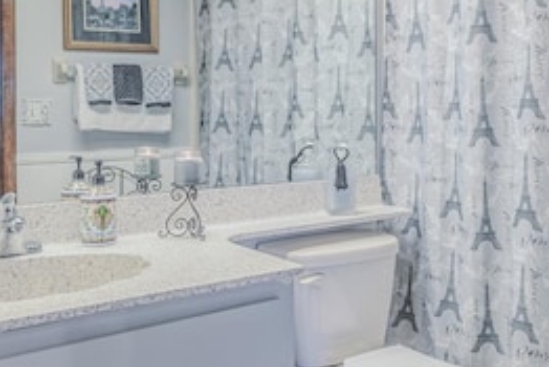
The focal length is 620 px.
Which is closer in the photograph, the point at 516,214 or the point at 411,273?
the point at 516,214

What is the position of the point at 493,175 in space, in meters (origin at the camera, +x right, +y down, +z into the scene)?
(0.67, -0.03, 1.86)

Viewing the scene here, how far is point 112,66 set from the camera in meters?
1.72

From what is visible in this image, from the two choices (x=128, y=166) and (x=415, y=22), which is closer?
(x=128, y=166)

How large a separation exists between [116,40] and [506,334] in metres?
1.42

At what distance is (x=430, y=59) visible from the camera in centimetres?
201

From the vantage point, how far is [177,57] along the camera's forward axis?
181cm

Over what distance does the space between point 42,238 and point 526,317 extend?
1.35 meters

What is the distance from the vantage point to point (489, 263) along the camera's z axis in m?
1.89

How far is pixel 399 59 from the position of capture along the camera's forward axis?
212 cm

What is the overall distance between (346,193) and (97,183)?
0.81m

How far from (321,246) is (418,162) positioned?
49cm

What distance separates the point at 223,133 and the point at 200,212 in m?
0.26

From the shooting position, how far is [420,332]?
6.93 feet

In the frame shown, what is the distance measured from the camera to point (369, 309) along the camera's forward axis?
190cm

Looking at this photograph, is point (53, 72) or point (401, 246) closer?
point (53, 72)

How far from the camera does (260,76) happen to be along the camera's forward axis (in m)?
1.99

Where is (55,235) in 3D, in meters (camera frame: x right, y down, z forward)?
(-0.55, 0.13, 1.59)

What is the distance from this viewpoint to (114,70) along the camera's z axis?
1.73 metres

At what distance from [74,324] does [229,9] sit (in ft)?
3.77

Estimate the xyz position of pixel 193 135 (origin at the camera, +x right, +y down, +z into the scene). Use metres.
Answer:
(-0.24, -0.15, 1.85)
